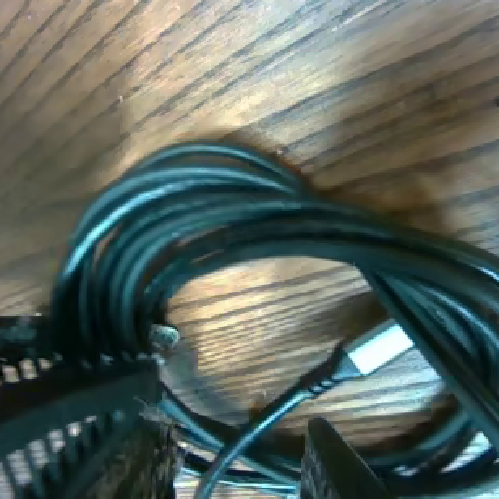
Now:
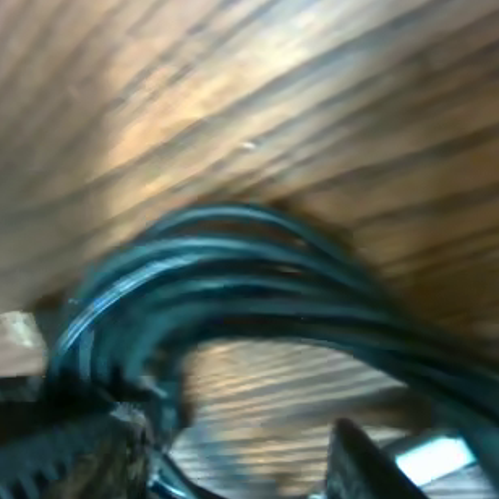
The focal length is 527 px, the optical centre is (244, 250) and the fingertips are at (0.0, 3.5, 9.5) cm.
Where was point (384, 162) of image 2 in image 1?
[396, 169]
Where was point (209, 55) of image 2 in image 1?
[252, 75]
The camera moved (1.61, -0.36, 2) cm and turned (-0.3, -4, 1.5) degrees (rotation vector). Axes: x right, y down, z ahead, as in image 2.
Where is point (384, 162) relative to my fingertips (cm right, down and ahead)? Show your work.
Same point in image 1: (396, 169)
Lens distortion: small
Without the rotation = (396, 169) rotated by (0.3, 4, -1.5) degrees = (435, 160)
Shift in x = 435 - 384 = 51 px
Pixels from centre = 435 - 244 = 191 px
Depth = (focal length * move right - pixels from centre * move ahead) / shift = (527 * 1.61 - 191 * 2) / 51 = (848.47 - 382) / 51 = 466.47 / 51 = 9.1 cm
Right of the camera = (x - centre x) * depth / focal length = (384 - 244) * 9.1 / 527 = 2.4 cm
Down from the camera = (y - centre y) * depth / focal length = (162 - 250) * 9.1 / 527 = -1.5 cm
Offset = (right, down, depth) - fingertips = (2.4, -1.5, 9.1) - (0.0, 3.5, 9.5) = (2.4, -5.0, -0.4) cm
Between the fingers? no
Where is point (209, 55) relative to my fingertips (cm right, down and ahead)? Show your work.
Same point in image 1: (252, 75)
Lens distortion: small
Without the rotation = (252, 75) rotated by (0.3, 4, -1.5) degrees = (284, 71)
Shift in x = 284 - 209 = 75 px
Pixels from centre = 284 - 244 = 40 px
Depth = (focal length * move right - pixels from centre * move ahead) / shift = (527 * 1.61 - 40 * 2) / 75 = (848.47 - 80) / 75 = 768.47 / 75 = 10.2 cm
Right of the camera = (x - centre x) * depth / focal length = (209 - 244) * 10.2 / 527 = -0.7 cm
Down from the camera = (y - centre y) * depth / focal length = (55 - 250) * 10.2 / 527 = -3.8 cm
Offset = (right, down, depth) - fingertips = (-0.7, -3.8, 10.2) - (0.0, 3.5, 9.5) = (-0.7, -7.3, 0.7) cm
Between the fingers? no
